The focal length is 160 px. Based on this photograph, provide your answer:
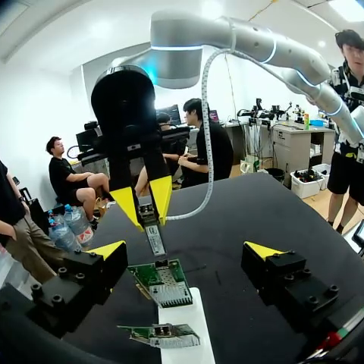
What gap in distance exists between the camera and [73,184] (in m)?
1.552

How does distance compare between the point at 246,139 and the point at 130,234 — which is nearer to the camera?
the point at 130,234

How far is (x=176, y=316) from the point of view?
0.664ft

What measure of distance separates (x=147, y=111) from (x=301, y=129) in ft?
6.653

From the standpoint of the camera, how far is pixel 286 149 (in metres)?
1.590

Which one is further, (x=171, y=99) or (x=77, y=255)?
(x=171, y=99)

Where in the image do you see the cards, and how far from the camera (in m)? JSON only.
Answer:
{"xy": [165, 282], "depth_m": 0.175}

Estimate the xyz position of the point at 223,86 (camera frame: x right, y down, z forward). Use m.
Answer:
(0.728, -1.711, 2.406)

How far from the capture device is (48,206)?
1530 millimetres

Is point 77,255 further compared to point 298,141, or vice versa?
point 298,141

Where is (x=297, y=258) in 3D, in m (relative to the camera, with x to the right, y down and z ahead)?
(0.061, 0.040, 0.060)

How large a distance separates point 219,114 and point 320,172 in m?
1.935

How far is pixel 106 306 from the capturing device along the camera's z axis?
0.225 metres

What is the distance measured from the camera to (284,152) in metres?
1.647

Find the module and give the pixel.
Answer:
(154, 239)

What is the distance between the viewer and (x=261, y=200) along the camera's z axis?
1.542 ft

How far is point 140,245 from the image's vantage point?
395 millimetres

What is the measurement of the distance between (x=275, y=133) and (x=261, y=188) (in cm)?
162.4

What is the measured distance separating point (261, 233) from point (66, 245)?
1.694 m
